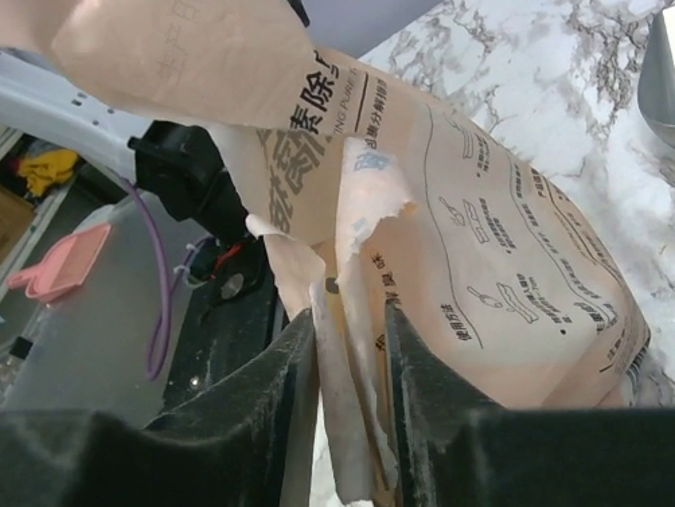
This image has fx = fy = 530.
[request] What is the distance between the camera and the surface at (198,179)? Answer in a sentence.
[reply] Relative to the camera, the surface at (198,179) sits at a depth of 50.4 cm.
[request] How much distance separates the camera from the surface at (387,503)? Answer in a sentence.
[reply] The surface at (387,503) has a depth from the camera of 12.6 cm.
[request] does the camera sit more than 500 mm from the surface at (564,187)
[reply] no
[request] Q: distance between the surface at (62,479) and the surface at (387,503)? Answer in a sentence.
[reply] The surface at (62,479) and the surface at (387,503) sit about 10.7 cm from each other.
